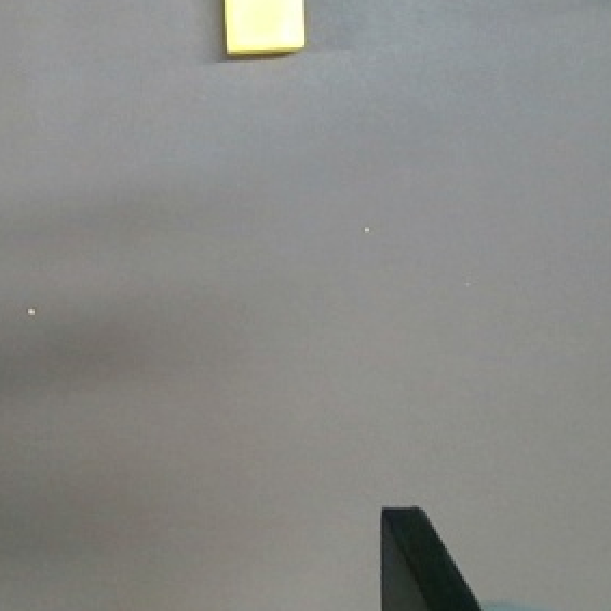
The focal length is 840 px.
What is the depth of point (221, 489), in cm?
60.6
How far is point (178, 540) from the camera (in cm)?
61.3
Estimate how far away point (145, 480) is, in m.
0.61
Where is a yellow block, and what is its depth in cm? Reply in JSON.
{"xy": [264, 1], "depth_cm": 51.4}
